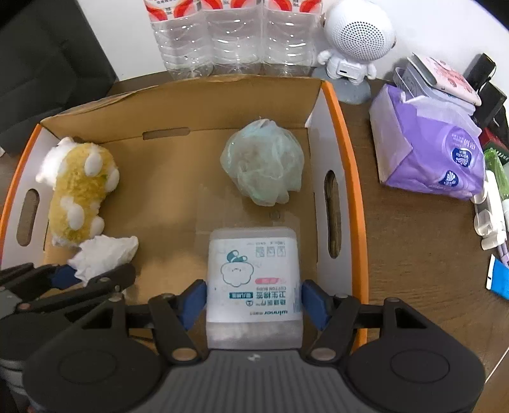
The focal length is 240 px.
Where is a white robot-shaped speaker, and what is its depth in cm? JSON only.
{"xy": [352, 41], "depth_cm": 16.9}
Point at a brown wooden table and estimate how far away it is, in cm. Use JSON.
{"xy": [414, 241], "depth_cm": 19.6}
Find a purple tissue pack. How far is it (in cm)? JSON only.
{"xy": [429, 149], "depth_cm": 16.5}
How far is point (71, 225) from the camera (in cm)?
16.0
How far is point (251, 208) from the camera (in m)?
0.206
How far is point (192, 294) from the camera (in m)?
0.110
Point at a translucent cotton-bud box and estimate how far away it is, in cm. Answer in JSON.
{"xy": [253, 280], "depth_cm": 13.0}
